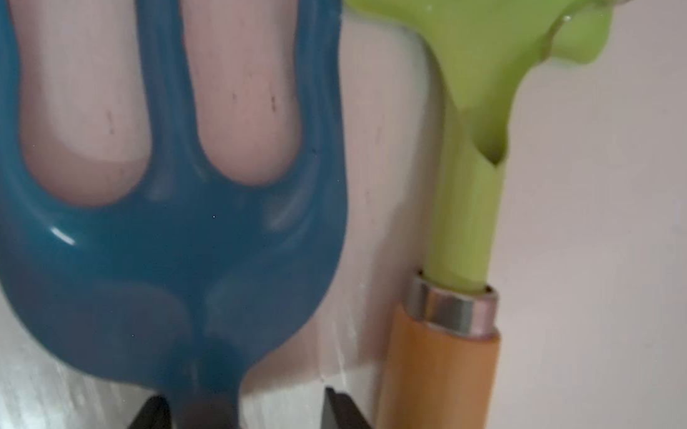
Q1. Estimate how far from the lens the blue hand rake seen at (166, 251) is. [centimetres] Answer in JSON.
A1. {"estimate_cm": 8.0}

Q2. Find the depth of point (418, 335). [centimetres] Answer in JSON.
A2. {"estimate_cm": 9.8}

Q3. Along the viewing direction, how far away is point (274, 132)? [centimetres] Answer in JSON.
A3. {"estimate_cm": 8.9}

Q4. between point (654, 283) and point (160, 133) which is further from camera
Answer in JSON.
A4. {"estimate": "point (654, 283)"}

Q5. Could you work out the distance between point (418, 335) and the blue hand rake seen at (166, 251)? [centimetres] Answer in JSON.
A5. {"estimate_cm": 5.6}

